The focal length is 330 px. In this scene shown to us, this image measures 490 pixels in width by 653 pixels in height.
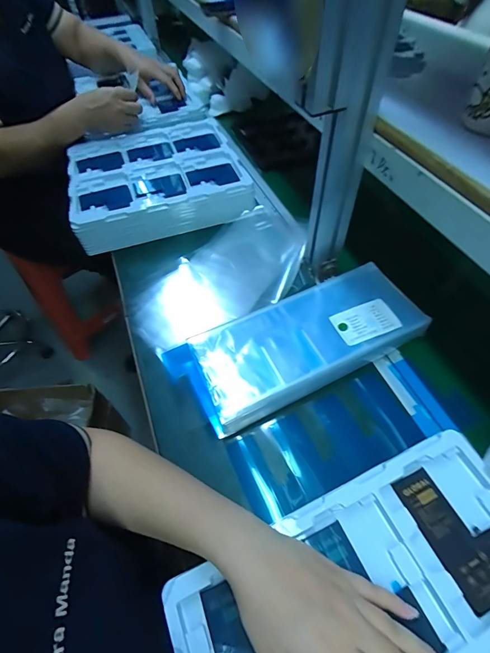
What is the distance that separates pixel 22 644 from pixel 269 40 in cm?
69.2

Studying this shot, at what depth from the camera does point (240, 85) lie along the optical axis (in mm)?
880

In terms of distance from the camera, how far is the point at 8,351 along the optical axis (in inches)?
48.44

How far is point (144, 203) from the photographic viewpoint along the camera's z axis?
1.928 feet

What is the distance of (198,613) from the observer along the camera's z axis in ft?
0.920

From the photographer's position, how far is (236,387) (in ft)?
1.295

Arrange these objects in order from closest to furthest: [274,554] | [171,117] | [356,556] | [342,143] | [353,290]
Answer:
[274,554] < [356,556] < [342,143] < [353,290] < [171,117]

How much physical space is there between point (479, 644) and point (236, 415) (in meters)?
0.269

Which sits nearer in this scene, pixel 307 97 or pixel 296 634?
pixel 296 634

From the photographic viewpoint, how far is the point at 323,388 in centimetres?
42.3

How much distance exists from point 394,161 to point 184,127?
0.544 meters

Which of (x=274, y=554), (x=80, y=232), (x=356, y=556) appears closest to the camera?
(x=274, y=554)

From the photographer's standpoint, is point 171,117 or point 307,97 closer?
point 307,97

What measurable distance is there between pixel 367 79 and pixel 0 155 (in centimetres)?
70.5

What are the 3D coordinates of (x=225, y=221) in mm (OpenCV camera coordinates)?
(-38, -200, 628)

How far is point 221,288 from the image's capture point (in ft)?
1.739

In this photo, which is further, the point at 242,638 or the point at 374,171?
the point at 374,171

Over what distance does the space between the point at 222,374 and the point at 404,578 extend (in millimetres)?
257

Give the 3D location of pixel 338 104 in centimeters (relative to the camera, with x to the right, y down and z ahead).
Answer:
(9.3, -22.0, 32.7)

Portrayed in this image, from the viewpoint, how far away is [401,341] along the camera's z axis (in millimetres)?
438

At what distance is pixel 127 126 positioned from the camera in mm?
711

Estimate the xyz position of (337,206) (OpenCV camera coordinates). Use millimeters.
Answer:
(123, -161, 443)

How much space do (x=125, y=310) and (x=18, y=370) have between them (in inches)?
38.84
